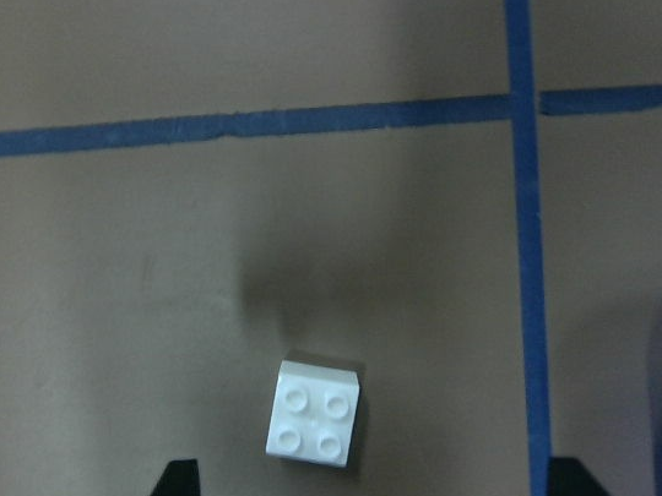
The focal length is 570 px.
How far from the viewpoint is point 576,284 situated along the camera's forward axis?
9.22 inches

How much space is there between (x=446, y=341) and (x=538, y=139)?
0.090 m

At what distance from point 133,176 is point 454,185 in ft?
0.425

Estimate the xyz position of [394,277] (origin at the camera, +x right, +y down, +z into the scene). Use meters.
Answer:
(0.026, 0.012, 0.234)

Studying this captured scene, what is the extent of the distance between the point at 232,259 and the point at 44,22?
118mm

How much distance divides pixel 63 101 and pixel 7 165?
0.034 metres

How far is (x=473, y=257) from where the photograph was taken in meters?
0.233

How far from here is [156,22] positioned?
0.740ft

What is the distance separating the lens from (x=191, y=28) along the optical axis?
22.6 cm

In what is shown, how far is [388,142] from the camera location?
23.0 centimetres

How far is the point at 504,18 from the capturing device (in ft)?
0.748

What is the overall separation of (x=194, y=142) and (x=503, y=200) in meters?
0.127

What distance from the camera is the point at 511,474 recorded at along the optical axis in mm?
239

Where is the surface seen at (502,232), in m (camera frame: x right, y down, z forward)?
(0.070, -0.006, 0.233)

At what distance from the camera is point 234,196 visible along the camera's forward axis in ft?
0.756

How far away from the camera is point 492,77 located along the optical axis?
229 mm

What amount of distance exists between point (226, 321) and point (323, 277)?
0.144 ft

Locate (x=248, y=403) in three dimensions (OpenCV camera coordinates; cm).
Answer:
(-3.5, 6.5, 23.7)
